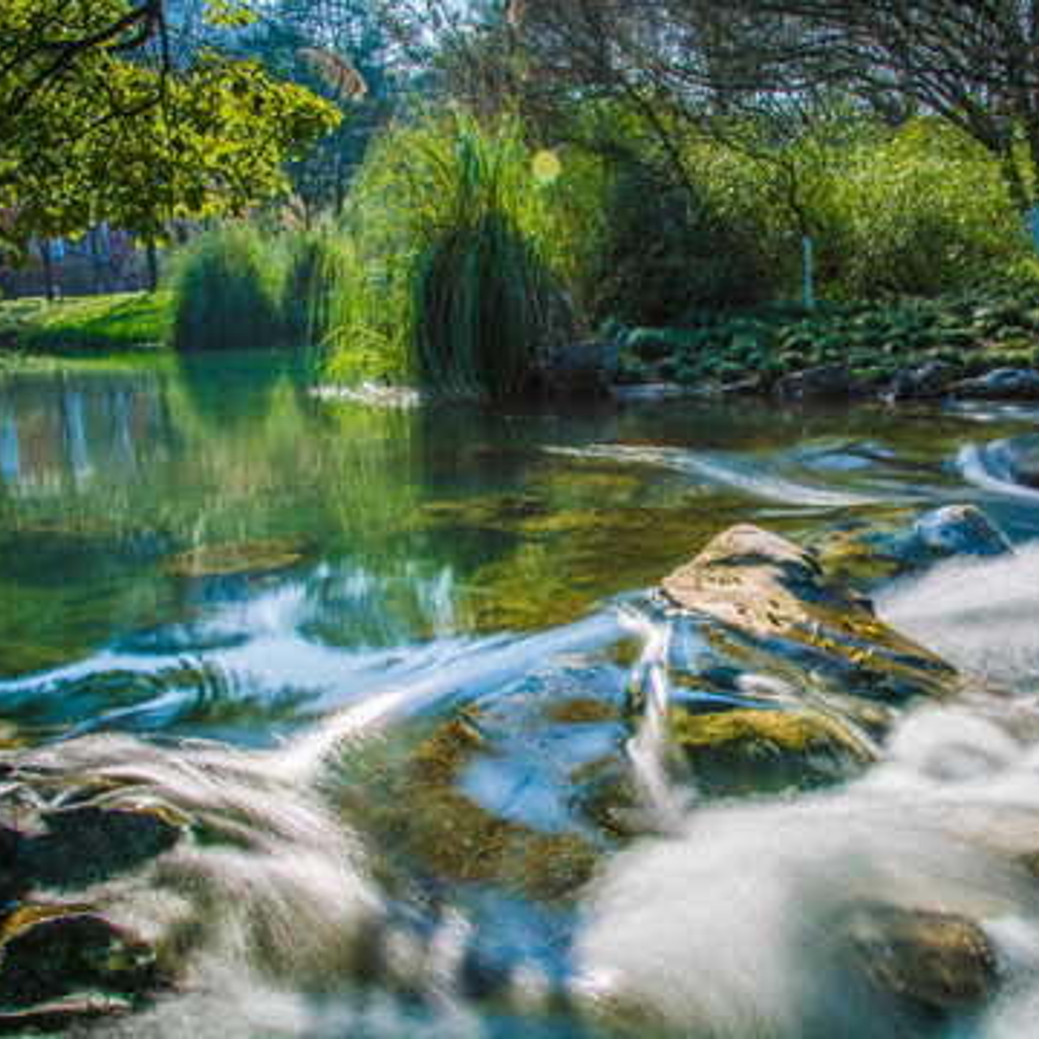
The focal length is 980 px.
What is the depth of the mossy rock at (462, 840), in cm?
229.1
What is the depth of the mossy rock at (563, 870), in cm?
219.5
